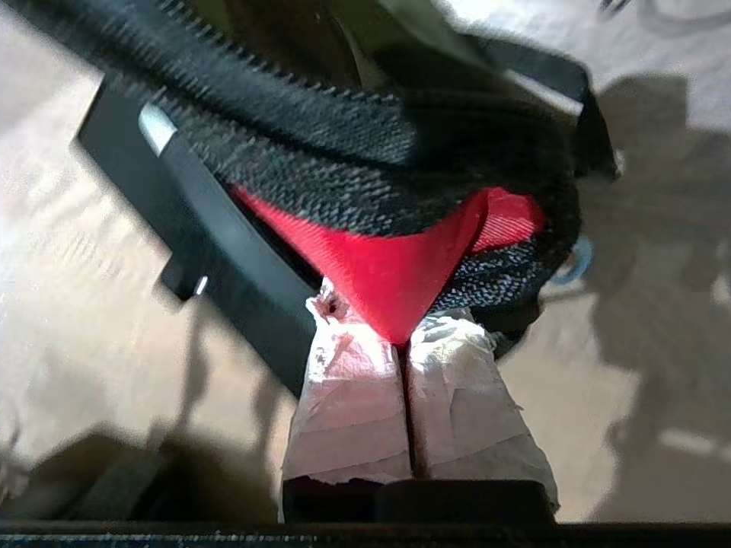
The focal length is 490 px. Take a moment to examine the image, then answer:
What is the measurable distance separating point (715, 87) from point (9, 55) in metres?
0.646

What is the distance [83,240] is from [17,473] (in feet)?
1.419

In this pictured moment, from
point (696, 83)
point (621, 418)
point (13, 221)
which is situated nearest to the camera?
point (696, 83)

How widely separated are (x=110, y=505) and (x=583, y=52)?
0.597m

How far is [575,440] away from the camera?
0.462 metres

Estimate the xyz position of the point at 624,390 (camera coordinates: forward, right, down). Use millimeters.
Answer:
(437, 226, 102)

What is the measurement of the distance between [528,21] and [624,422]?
34.9 centimetres

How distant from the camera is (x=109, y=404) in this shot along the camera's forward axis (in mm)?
612

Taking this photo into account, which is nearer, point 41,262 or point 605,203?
point 605,203

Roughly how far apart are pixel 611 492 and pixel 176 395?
0.474 m

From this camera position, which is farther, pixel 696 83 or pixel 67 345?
pixel 67 345

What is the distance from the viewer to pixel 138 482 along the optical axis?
0.515 m

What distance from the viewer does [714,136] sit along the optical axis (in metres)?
0.366

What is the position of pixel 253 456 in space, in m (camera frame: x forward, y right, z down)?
(0.572, -0.132, 0.215)

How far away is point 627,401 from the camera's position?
43.9 centimetres

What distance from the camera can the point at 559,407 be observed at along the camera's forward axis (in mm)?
457

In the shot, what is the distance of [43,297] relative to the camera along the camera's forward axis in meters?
0.588

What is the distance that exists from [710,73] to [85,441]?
78.2 centimetres

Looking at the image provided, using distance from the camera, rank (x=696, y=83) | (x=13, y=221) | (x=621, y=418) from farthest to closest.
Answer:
(x=13, y=221), (x=621, y=418), (x=696, y=83)

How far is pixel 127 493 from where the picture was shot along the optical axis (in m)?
0.502

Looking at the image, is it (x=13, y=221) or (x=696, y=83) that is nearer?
(x=696, y=83)

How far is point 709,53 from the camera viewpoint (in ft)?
1.154

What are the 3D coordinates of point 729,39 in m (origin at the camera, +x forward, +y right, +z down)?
(0.347, 0.250, -0.162)
